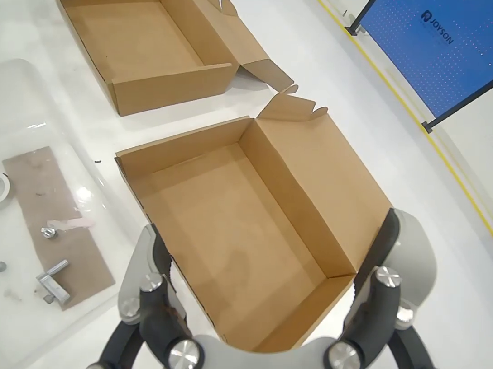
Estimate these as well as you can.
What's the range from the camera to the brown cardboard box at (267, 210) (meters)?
0.389 m or so.
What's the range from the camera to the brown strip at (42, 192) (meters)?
0.260 m or so.
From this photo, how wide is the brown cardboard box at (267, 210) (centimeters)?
Best guess: 31.8 cm.
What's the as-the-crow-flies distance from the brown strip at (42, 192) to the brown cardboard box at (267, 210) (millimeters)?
Estimated: 330 mm.
